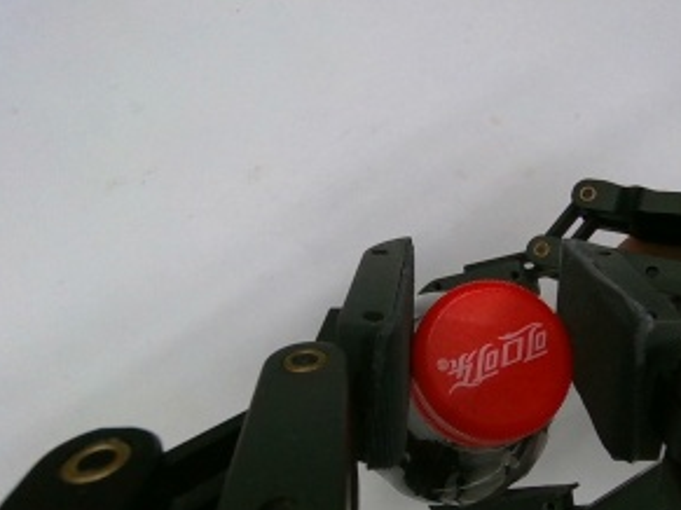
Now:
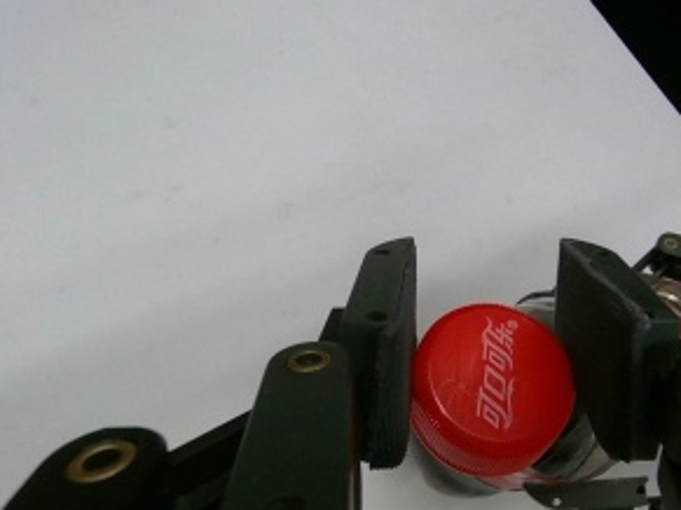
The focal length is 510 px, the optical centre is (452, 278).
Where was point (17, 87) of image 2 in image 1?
[0, 102]
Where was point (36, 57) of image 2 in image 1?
[11, 69]
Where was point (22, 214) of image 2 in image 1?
[20, 218]
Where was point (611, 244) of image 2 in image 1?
[623, 150]
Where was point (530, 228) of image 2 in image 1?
[520, 148]
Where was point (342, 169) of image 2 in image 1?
[308, 122]
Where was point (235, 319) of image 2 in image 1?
[215, 288]
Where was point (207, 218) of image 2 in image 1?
[179, 195]
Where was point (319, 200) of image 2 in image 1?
[286, 158]
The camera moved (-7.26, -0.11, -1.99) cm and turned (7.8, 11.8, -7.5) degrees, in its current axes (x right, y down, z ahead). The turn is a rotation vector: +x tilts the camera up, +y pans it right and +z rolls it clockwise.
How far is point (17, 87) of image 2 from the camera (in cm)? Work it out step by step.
In image 1: (0, 102)
Lens distortion: small
Corrected for the turn = (0, 102) rotated by (-7.8, -11.8, 7.5) degrees = (-169, 71)
Parallax in x = -169 - 17 = -186 px
Pixels from centre = -169 - 452 = -621 px
Depth = (focal length * move right - pixels from centre * move ahead) / parallax = (510 * (-7.26) - (-621) * (-1.99)) / (-186) = (-3702.6 - 1235.79) / (-186) = -4938.39 / (-186) = 26.6 cm
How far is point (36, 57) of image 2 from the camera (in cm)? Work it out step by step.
In image 1: (11, 69)
Lens distortion: small
Corrected for the turn = (11, 69) rotated by (-7.8, -11.8, 7.5) degrees = (-142, 38)
Parallax in x = -142 - 36 = -178 px
Pixels from centre = -142 - 452 = -594 px
Depth = (focal length * move right - pixels from centre * move ahead) / parallax = (510 * (-7.26) - (-594) * (-1.99)) / (-178) = (-3702.6 - 1182.06) / (-178) = -4884.66 / (-178) = 27.4 cm
